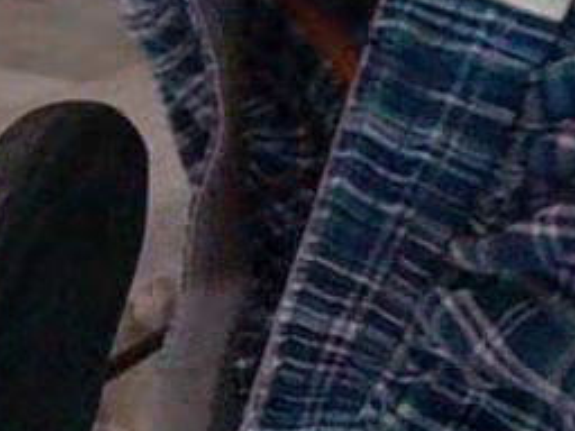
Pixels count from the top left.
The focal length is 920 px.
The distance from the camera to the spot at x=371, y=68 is 5.0 inches.
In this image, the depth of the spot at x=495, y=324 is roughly 5.4 inches.
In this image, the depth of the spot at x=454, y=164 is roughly 5.1 inches.
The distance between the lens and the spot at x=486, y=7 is 4.6 inches.
